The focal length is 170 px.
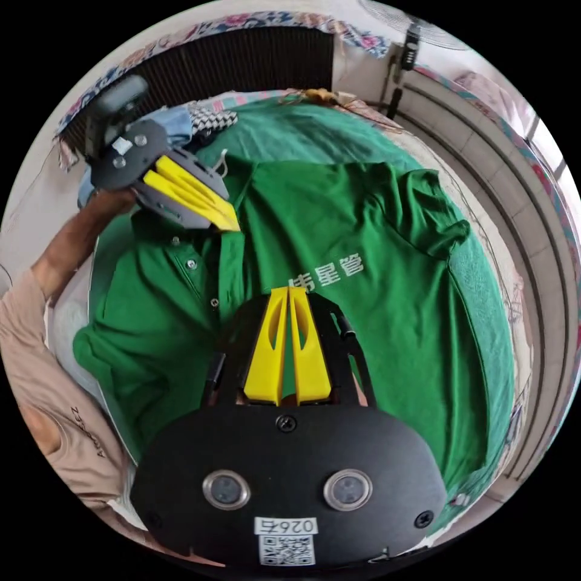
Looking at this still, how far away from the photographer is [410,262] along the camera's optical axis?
20.2cm

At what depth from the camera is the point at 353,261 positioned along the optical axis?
0.205m

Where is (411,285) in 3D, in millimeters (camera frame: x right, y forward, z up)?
(161, 195, 11)

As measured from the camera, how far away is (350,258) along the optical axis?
206 millimetres

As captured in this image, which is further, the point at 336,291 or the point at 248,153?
the point at 248,153

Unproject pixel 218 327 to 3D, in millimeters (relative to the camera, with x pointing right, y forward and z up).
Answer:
(-86, 189, -39)

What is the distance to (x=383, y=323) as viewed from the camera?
0.611 feet

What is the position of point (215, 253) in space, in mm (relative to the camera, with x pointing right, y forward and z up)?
(-101, 212, 55)

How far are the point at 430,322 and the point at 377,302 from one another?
0.086 m

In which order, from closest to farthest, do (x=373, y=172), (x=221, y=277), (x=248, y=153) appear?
(x=221, y=277) → (x=373, y=172) → (x=248, y=153)

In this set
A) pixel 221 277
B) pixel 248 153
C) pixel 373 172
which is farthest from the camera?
pixel 248 153

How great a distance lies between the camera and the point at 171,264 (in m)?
0.200

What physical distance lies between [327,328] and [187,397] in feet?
0.691

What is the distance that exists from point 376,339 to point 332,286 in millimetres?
83

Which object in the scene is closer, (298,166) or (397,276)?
(397,276)

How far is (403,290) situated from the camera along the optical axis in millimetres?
194

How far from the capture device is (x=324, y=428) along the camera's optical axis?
1.67 inches

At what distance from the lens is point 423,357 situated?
0.172 meters

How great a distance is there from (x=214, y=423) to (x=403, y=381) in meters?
0.216

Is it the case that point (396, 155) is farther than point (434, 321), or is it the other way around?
point (396, 155)

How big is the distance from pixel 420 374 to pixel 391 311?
0.095m

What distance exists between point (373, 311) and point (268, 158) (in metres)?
0.349

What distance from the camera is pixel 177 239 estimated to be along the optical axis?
214mm
